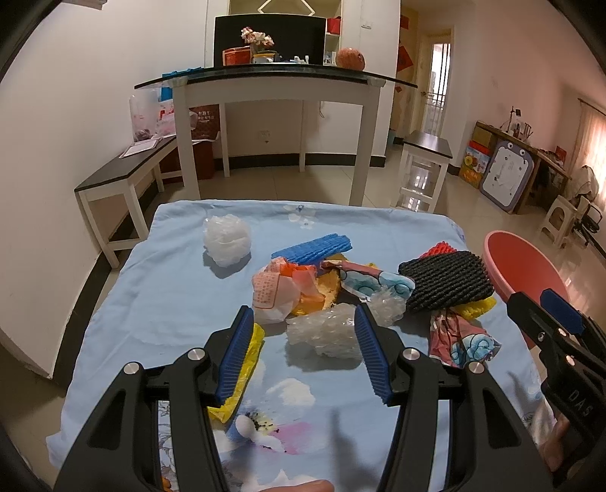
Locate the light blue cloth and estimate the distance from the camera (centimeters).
[159, 303], 23 centimetres
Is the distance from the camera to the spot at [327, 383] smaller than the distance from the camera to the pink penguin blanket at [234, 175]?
This photo doesn't show any pink penguin blanket.
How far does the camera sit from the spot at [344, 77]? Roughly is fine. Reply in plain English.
The depth is 54 centimetres.
